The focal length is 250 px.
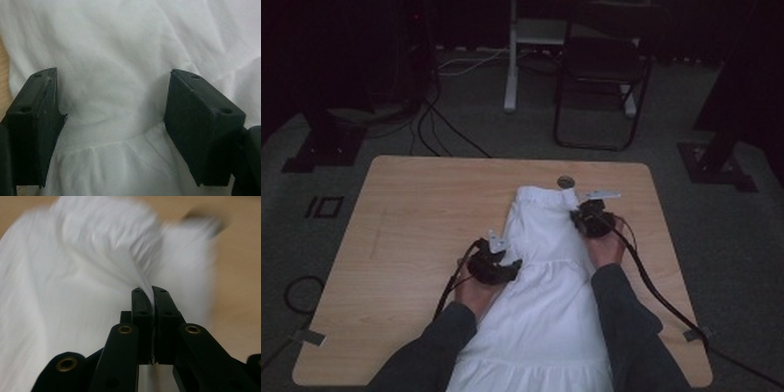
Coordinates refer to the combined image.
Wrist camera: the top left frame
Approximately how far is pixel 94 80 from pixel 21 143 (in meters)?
0.042

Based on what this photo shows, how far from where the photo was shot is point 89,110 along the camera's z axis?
9.9cm

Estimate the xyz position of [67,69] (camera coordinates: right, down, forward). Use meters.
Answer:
(-0.027, -0.012, 0.103)

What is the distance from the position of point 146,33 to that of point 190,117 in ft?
0.166

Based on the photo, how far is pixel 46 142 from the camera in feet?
0.253

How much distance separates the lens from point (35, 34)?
0.111m

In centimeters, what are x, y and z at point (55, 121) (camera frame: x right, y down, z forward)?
(-2.7, 0.9, 9.0)

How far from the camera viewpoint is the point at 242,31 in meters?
0.142

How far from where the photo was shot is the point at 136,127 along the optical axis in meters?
0.100

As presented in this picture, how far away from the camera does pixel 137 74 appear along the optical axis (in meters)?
0.109

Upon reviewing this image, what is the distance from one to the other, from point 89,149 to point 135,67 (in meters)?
0.040

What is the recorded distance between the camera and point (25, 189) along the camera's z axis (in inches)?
3.26

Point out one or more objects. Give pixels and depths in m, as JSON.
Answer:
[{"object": "cloth", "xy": [146, 17], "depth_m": 0.127}]

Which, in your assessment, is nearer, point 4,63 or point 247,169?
point 247,169

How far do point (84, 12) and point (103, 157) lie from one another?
0.069 m

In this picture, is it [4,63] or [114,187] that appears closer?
[114,187]

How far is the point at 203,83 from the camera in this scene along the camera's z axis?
3.66 inches

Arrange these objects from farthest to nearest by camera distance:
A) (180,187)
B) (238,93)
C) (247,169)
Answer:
(238,93), (180,187), (247,169)
